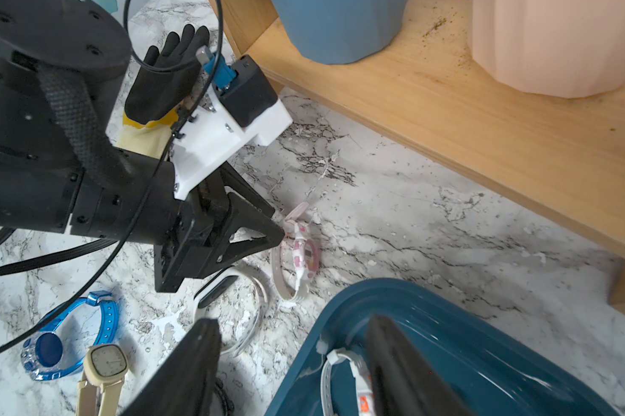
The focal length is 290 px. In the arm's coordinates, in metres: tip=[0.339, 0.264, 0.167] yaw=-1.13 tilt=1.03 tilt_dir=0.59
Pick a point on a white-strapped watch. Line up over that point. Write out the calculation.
White-strapped watch: pixel (332, 359)
Spot straight below the gripper: (322, 346)
Error right in the picture ≈ 0.002 m
Error up in the picture ≈ -0.007 m
Picture right, in the arm's axes = (cos(yaw), sin(yaw)) = (cos(-1.13), sin(-1.13)) = (0.427, -0.904)
Picture up, in the arm's axes = (-sin(yaw), cos(yaw)) = (0.904, 0.427)
Move = error right × picture right + error up × picture up = 0.002 × (0.427, -0.904) + (-0.007) × (0.904, 0.427) = (-0.005, -0.005) m
Goal = tip + move = (0.339, 0.264) + (-0.005, -0.005) = (0.334, 0.259) m
Distance to move = √((-0.005)² + (-0.005)²) = 0.007 m
Lined up to begin with (within 0.02 m)? 0.007 < 0.02, so yes
